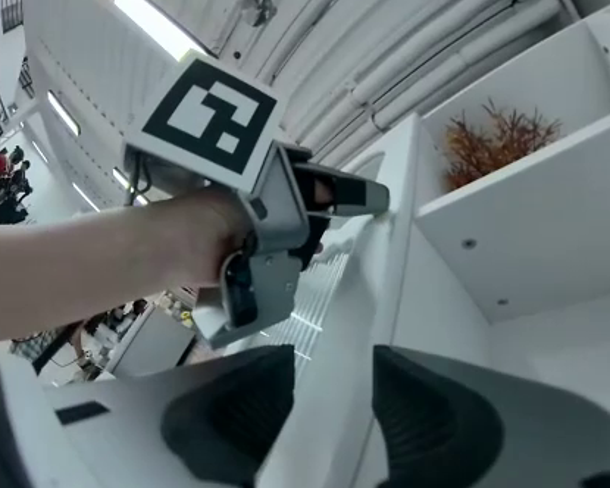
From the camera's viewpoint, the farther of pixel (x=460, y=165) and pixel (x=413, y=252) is pixel (x=460, y=165).
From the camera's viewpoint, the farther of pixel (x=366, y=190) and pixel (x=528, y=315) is pixel (x=528, y=315).
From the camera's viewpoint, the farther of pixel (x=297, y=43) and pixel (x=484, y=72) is pixel (x=297, y=43).
